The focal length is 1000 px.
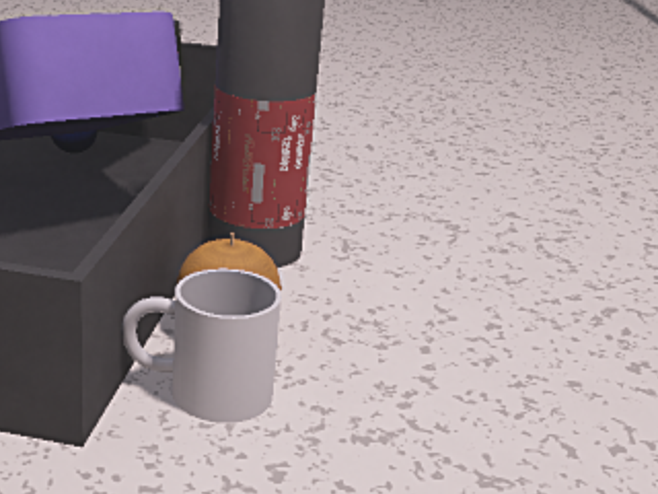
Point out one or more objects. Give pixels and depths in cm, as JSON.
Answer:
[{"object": "bottle", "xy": [266, 89], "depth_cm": 81.9}, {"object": "bin", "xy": [58, 77], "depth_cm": 81.2}]

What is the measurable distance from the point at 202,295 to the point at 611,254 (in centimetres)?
46.3

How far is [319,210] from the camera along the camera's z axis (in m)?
1.025

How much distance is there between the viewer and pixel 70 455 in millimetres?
620

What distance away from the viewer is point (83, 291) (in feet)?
1.921

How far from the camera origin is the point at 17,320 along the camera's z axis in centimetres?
59.7

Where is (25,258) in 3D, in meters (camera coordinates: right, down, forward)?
(-0.267, 0.010, 0.856)

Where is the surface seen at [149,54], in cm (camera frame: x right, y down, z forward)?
(-15.7, -16.9, 86.2)

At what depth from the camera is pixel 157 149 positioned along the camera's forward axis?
3.741ft

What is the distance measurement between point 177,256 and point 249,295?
13.6 centimetres

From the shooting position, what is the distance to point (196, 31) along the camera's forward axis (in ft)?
5.573

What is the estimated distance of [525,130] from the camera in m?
1.333

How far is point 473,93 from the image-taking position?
4.847 feet
